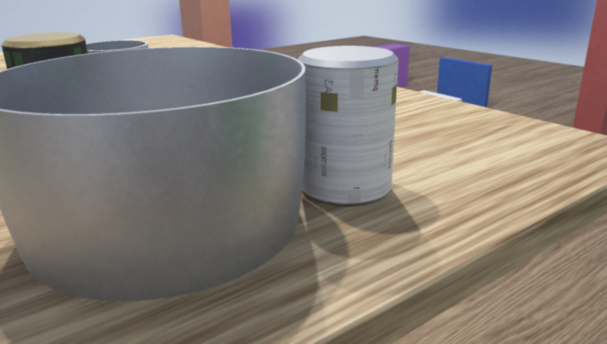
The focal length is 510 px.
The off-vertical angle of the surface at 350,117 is 0 degrees.
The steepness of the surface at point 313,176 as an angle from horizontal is 90 degrees.
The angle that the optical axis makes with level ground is 22 degrees.
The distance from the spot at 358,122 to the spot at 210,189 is 14 centimeters.
